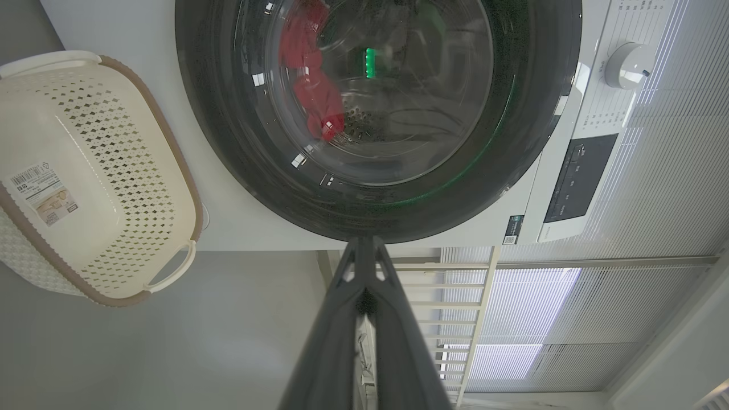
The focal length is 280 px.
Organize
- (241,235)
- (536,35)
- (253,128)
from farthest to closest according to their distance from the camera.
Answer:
(241,235)
(253,128)
(536,35)

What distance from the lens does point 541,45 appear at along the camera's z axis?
30.6 cm

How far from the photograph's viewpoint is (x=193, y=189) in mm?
475

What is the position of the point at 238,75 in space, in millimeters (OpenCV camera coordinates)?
(-162, -166, 358)

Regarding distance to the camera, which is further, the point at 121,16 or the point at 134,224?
the point at 134,224

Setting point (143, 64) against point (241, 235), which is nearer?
point (143, 64)

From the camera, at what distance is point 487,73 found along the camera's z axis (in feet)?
1.18

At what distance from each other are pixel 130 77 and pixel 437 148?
448 mm

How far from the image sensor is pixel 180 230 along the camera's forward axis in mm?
474

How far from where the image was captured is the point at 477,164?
1.292 feet

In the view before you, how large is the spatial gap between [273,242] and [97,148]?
1.038 feet

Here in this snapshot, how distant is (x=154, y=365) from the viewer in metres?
0.56

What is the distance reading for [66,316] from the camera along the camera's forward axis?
39.7cm

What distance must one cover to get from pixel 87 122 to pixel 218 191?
0.687ft

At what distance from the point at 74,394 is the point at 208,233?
31.0cm

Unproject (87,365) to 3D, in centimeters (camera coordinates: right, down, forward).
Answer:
(-44.7, 26.6, 42.2)

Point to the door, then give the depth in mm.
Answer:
[529, 114], 342 mm

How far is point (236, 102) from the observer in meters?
0.37
